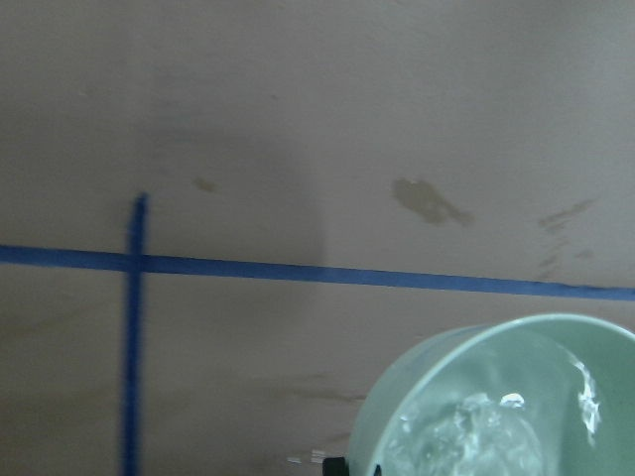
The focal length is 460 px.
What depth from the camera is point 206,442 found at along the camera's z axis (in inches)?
10.93

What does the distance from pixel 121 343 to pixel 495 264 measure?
24.8cm

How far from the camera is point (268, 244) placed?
286mm

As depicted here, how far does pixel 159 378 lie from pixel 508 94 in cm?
29.9

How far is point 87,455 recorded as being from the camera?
26.3 cm

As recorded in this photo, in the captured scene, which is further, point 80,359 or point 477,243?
point 477,243

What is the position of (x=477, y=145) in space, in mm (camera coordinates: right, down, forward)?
(111, -66, 320)

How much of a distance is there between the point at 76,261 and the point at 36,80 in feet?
0.34

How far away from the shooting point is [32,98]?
257mm

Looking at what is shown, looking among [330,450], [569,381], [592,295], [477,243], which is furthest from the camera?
[592,295]

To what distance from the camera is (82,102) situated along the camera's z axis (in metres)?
0.26

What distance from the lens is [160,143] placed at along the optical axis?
0.892ft

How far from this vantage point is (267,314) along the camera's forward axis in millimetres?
286

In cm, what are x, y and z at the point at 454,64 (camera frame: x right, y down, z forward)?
(9.4, -12.1, 31.7)

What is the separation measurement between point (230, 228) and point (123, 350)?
9.4 centimetres

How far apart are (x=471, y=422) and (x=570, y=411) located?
0.146 ft

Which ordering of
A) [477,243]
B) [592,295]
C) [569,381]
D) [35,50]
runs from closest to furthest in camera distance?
[569,381], [35,50], [477,243], [592,295]

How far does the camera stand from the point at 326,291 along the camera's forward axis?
295mm

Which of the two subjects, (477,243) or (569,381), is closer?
(569,381)

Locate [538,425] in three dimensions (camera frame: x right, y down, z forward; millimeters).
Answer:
(95, 80, 199)

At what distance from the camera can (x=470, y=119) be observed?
0.32 meters

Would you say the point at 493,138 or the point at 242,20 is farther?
the point at 493,138

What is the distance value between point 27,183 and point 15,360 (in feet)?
0.32
